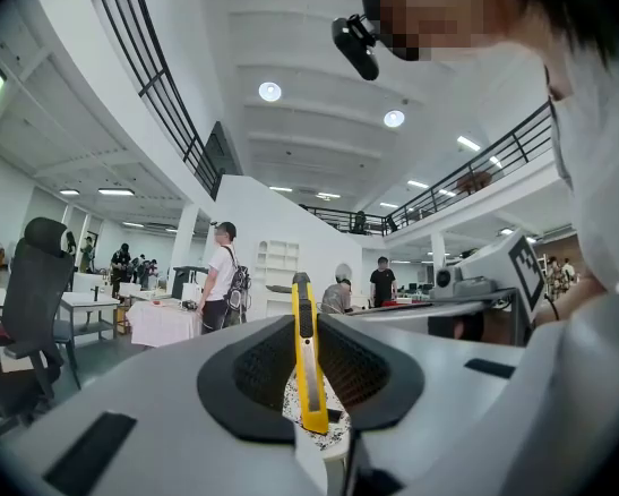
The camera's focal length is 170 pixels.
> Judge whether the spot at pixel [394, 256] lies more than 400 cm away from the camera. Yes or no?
yes
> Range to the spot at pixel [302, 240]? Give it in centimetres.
It's about 404.5 cm away.
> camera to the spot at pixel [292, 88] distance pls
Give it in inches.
Its depth is about 135.6 in.
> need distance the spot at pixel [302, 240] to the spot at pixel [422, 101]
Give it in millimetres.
Approximately 5203 mm.
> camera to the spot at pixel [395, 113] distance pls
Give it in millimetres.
Approximately 3098 mm.
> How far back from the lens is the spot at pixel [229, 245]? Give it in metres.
Estimated at 1.571 m.
